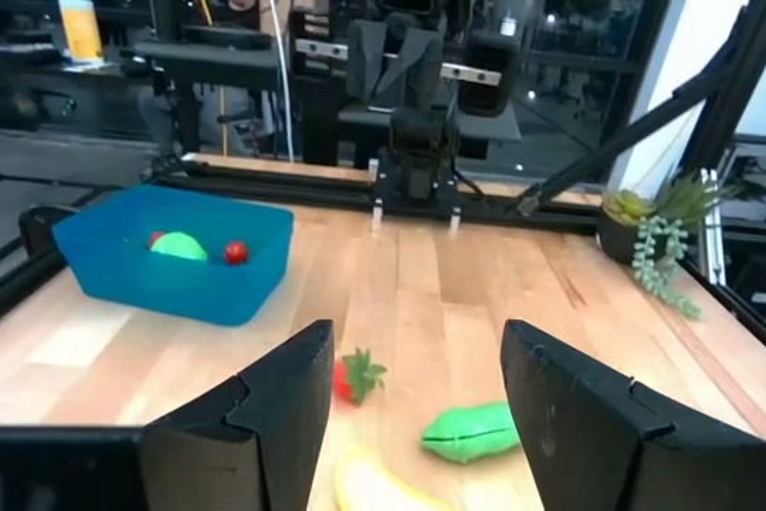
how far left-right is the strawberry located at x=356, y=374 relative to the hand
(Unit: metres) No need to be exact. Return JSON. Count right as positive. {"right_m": -0.03}
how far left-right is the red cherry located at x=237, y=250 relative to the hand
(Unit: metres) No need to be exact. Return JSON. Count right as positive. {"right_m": -0.16}
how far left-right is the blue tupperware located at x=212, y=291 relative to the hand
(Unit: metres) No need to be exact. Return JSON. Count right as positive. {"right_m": -0.15}
